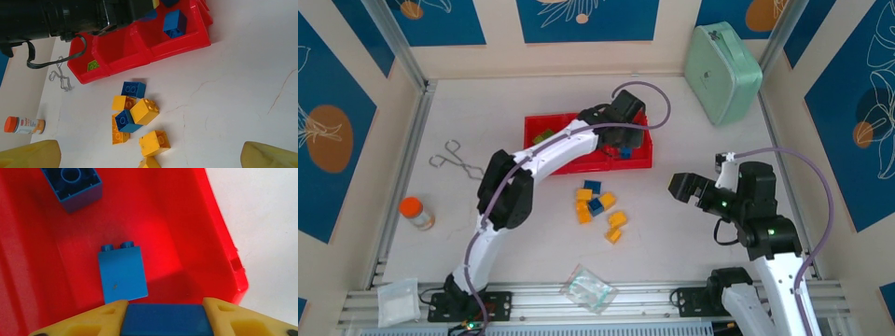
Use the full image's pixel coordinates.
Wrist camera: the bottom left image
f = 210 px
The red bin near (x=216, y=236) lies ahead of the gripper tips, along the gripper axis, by two inches.
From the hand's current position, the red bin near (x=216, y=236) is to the right.
